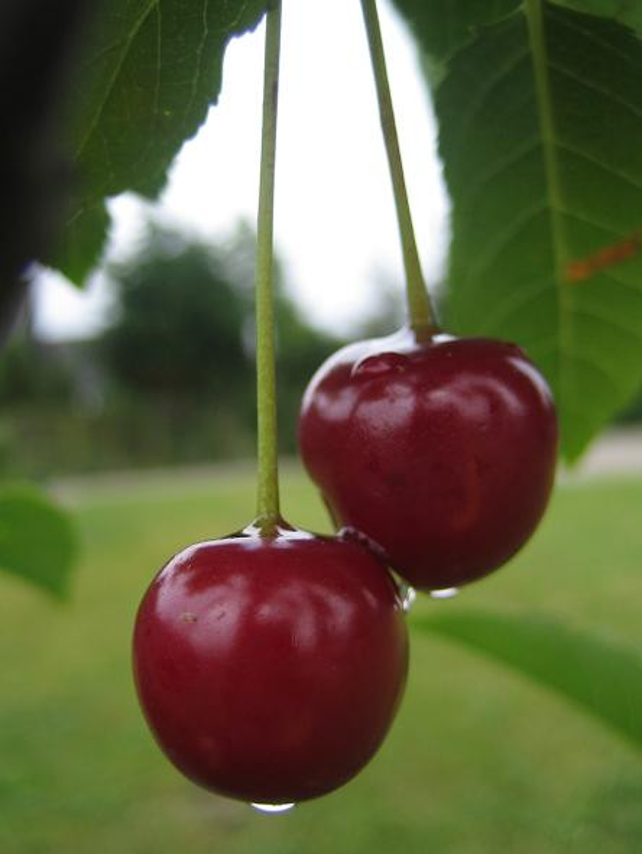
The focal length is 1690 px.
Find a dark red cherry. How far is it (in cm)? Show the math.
Position in the image: (272, 663)
Opposite edges: (171, 759), (376, 559)
Size in pixels = sqrt((376 - 171)**2 + (759 - 559)**2) = 286 px
Actual size ~ 2.3 cm
Depth = focal length * actual size / size in pixels = 1690 * 2.3 / 286 = 13.6 cm
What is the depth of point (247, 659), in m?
0.134
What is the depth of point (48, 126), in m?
0.073
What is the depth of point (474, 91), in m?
0.176
